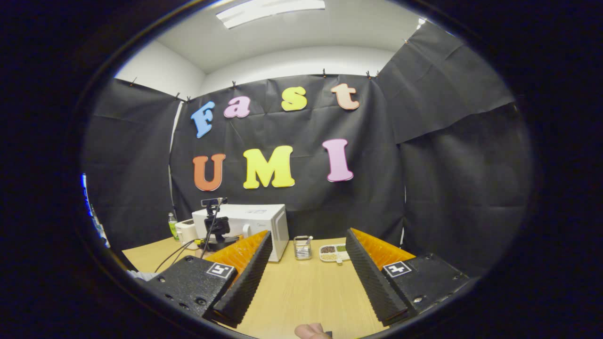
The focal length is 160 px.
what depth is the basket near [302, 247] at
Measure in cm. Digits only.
64.6
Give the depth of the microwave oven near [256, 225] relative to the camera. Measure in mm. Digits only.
546
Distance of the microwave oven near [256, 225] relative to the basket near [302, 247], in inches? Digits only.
10.6
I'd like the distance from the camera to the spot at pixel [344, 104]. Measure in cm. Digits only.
94.5
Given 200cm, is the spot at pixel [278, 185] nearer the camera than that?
yep
